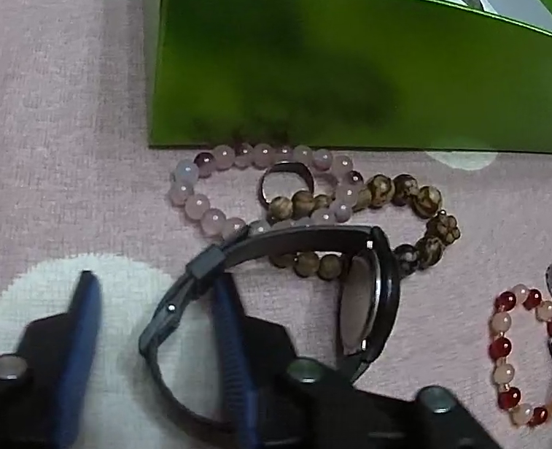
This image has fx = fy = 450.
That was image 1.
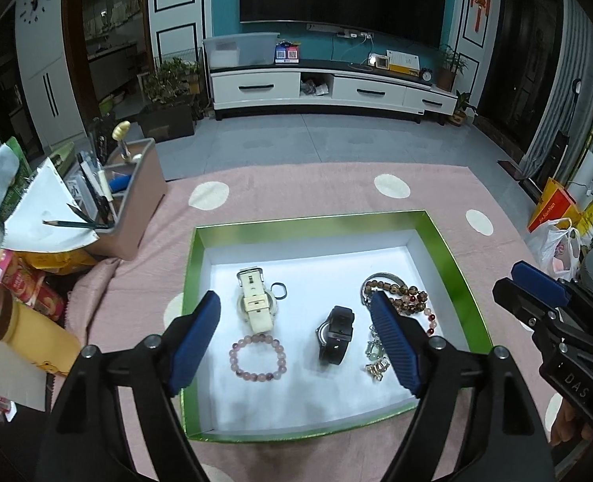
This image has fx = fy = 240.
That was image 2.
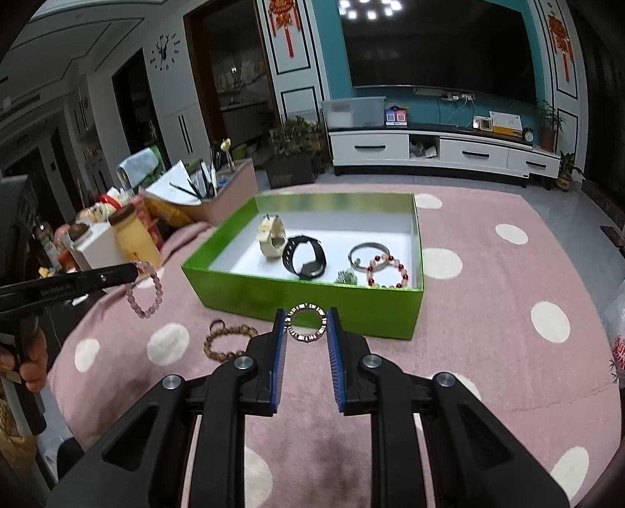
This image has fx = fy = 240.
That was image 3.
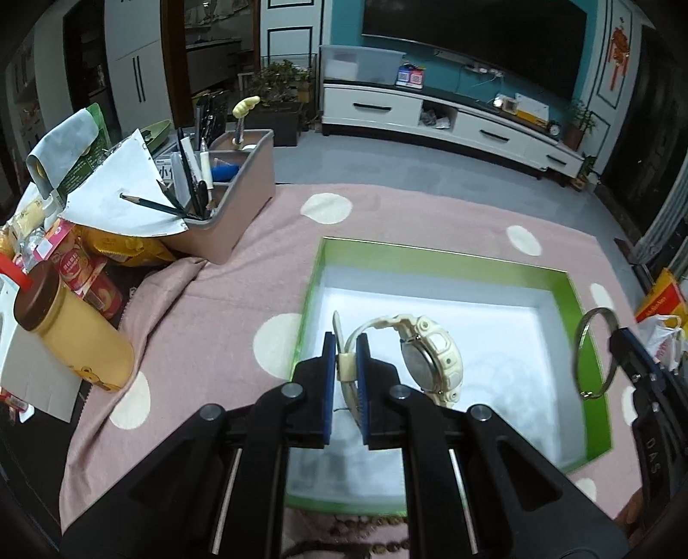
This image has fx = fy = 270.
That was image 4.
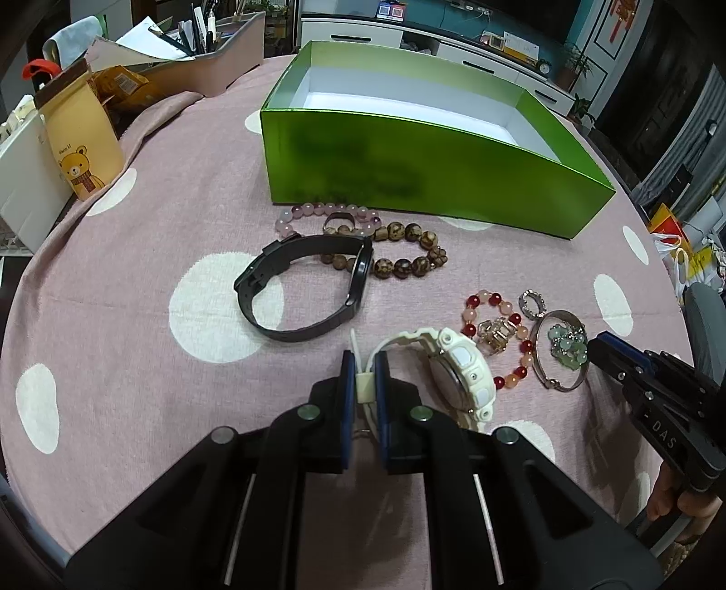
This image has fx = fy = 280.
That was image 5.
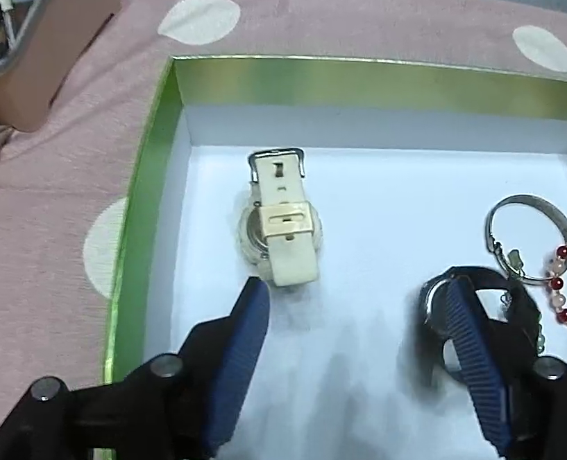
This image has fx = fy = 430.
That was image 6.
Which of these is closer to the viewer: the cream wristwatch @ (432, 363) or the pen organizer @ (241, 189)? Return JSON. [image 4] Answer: {"value": "cream wristwatch"}
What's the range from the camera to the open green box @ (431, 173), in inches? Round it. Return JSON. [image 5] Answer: {"value_in": 6}
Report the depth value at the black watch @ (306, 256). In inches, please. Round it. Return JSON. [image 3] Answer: {"value_in": 15}
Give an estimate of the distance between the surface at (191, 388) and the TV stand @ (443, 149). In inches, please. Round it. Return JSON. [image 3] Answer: {"value_in": 76}
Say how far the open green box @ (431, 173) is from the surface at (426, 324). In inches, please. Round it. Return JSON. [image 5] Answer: {"value_in": 4}
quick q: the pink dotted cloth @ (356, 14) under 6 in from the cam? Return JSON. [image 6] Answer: {"value": false}
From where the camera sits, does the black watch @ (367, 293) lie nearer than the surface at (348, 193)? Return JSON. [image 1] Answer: {"value": true}
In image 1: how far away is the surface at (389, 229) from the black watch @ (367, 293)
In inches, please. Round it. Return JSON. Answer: {"value_in": 2}
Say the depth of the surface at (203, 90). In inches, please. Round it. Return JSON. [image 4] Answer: {"value_in": 83}
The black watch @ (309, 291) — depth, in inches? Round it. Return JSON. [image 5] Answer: {"value_in": 6}
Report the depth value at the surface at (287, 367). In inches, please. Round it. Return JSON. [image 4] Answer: {"value_in": 9}
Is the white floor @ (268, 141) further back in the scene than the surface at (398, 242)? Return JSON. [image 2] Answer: {"value": true}
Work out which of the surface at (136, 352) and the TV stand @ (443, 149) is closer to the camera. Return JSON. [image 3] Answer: {"value": "surface at (136, 352)"}
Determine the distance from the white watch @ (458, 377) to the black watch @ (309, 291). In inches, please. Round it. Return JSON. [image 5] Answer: {"value_in": 4}
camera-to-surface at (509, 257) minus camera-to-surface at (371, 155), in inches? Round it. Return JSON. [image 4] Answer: {"value_in": -43}
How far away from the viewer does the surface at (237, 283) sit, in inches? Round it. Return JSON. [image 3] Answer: {"value_in": 10}
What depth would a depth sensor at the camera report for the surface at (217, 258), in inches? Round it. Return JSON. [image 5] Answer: {"value_in": 6}
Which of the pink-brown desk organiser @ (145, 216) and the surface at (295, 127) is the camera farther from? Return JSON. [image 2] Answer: {"value": "surface at (295, 127)"}
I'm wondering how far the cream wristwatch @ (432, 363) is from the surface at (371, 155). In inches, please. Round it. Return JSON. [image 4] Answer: {"value_in": 60}
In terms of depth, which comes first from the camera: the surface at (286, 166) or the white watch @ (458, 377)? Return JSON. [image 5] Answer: {"value": "white watch @ (458, 377)"}
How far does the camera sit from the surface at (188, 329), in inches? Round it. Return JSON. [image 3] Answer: {"value_in": 11}
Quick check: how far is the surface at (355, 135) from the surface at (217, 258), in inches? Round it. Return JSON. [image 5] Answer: {"value_in": 4}
